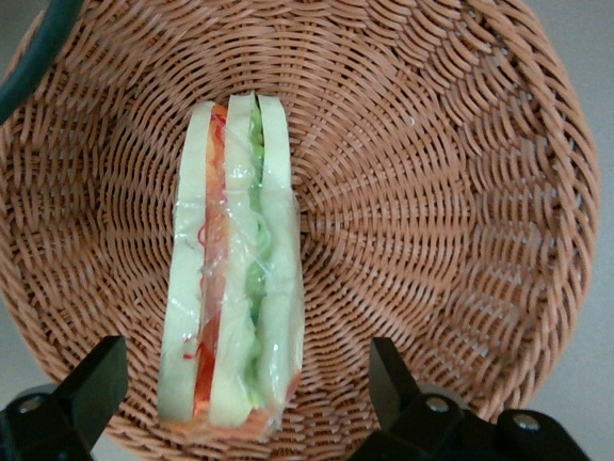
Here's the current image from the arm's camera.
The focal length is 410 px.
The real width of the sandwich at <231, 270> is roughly 51 millimeters.
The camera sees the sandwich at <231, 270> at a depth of 152 millimeters.
